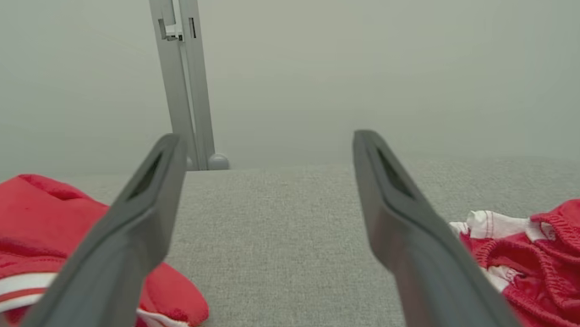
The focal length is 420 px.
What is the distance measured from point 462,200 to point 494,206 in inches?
1.04

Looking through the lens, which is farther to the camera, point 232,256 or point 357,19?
point 357,19

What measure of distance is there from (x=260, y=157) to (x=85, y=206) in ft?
1.80

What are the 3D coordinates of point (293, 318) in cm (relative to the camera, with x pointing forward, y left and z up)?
(29.6, -0.2, -10.3)

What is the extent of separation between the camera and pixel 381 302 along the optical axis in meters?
0.31

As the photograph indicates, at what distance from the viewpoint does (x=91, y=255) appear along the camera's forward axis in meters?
0.07

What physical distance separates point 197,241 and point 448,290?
12.44 inches

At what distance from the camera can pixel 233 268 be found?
337 millimetres

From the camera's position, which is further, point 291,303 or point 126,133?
point 126,133

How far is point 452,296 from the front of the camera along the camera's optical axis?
71 mm

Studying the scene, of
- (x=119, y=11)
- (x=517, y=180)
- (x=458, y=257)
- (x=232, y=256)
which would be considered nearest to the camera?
(x=458, y=257)

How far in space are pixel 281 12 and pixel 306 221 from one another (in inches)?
16.24

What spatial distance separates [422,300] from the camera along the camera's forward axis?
2.88 inches

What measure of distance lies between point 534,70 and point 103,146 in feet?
2.58

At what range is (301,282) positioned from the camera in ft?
1.06

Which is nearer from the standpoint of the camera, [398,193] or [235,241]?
[398,193]

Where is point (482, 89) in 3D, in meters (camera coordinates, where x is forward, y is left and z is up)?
(0.741, -0.333, 0.129)

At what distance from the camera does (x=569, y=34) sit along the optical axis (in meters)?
0.70

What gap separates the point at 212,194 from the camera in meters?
0.44

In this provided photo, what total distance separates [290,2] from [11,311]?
0.58 m

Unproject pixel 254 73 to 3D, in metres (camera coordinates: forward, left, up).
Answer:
(0.718, 0.061, 0.158)

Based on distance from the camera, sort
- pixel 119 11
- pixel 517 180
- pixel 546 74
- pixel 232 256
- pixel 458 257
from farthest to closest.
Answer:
1. pixel 546 74
2. pixel 119 11
3. pixel 517 180
4. pixel 232 256
5. pixel 458 257

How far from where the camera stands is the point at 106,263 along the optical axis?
7.3 centimetres
